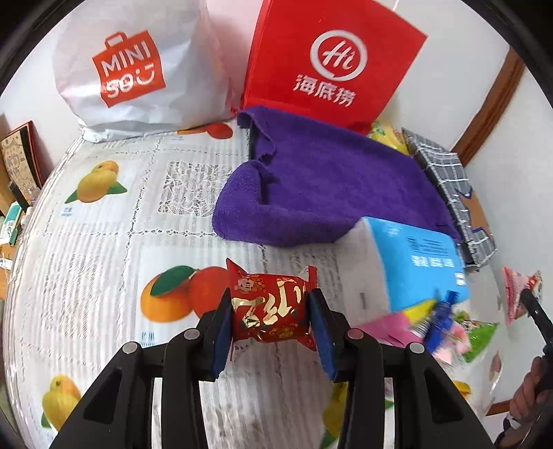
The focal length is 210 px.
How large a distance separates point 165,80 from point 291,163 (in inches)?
7.69

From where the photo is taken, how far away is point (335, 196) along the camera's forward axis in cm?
25.0

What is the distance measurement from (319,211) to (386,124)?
1.088 ft

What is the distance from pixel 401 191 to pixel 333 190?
0.493ft

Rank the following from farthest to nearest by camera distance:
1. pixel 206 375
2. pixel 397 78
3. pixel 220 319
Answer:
pixel 397 78 → pixel 220 319 → pixel 206 375

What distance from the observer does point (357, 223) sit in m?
0.176

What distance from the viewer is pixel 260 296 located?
0.323 ft

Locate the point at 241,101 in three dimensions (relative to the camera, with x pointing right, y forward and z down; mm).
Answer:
(-51, 291, -225)

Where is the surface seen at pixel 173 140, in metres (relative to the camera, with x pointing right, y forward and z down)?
(-0.133, 0.239, -0.133)

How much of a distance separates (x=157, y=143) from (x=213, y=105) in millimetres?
95

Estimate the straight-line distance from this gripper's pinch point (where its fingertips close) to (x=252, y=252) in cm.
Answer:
6.3

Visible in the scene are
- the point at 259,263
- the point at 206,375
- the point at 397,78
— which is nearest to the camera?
the point at 206,375

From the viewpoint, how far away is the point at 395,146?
35.0 centimetres

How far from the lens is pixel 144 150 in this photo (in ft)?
0.715

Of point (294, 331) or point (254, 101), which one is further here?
point (254, 101)

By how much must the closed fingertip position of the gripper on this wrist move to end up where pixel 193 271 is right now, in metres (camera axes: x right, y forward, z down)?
(-0.064, 0.032, -0.009)

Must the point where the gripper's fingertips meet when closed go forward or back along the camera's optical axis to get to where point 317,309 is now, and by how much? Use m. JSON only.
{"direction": "back", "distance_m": 0.040}

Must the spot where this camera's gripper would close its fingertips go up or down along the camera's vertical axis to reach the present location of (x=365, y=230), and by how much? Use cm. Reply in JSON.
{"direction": "up", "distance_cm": 4.2}

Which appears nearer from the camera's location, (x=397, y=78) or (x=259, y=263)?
(x=259, y=263)

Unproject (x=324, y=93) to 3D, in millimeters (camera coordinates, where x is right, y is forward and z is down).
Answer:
(77, 257, -220)

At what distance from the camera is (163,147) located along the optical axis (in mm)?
228

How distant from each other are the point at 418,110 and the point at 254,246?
0.553 metres

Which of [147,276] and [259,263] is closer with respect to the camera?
[147,276]

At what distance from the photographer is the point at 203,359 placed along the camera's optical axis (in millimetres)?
64

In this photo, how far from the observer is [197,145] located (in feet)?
0.798

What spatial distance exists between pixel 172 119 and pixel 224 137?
0.080m

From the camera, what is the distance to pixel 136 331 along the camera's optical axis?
0.408 ft
